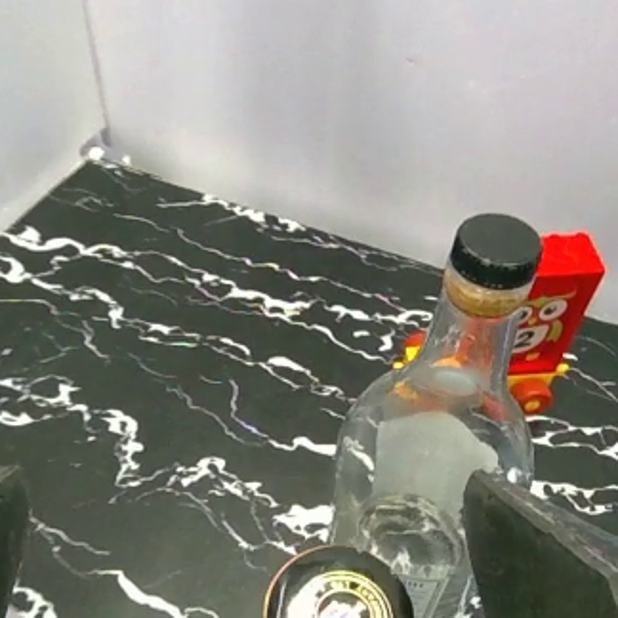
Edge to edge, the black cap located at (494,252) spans 2.6 centimeters.
